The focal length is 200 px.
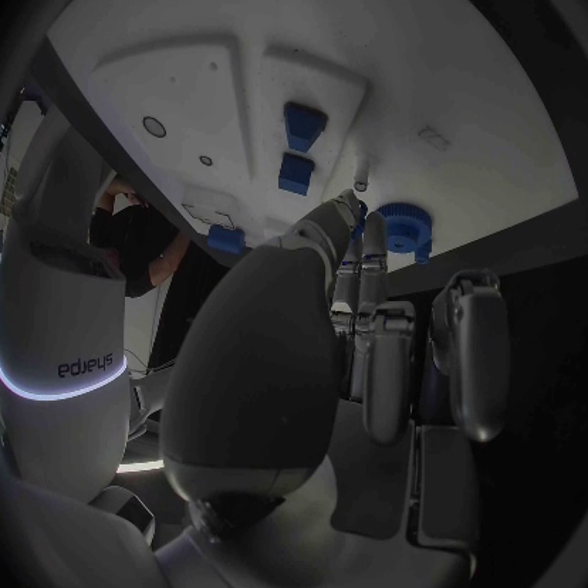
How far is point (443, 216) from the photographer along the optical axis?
123 mm

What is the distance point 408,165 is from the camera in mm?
98

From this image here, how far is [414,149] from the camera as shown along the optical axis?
87 millimetres

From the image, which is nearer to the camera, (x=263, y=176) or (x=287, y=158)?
(x=287, y=158)

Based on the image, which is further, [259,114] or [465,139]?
[259,114]

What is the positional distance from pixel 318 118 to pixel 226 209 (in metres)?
0.15

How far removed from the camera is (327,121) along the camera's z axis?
8.6 centimetres

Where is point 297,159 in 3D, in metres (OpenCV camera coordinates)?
(0.001, -0.072, 0.117)

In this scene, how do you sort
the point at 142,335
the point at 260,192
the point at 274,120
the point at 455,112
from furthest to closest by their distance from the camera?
the point at 142,335, the point at 260,192, the point at 274,120, the point at 455,112

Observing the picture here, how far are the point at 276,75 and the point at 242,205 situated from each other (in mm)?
164

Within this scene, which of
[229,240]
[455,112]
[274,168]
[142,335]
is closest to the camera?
[455,112]

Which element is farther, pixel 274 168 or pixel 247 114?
pixel 274 168

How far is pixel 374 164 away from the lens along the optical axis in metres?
0.11

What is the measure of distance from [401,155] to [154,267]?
4.174 ft

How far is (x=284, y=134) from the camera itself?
0.10 metres

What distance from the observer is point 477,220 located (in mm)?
106

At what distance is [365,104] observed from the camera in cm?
7.6

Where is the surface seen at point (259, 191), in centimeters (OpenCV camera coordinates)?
(-3.7, -8.4, 18.5)

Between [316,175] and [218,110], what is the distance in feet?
0.25

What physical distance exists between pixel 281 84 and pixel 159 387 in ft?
2.13

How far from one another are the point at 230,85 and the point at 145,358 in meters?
2.06

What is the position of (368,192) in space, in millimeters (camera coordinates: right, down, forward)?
(58, -65, 136)

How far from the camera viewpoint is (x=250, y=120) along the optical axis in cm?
10.5
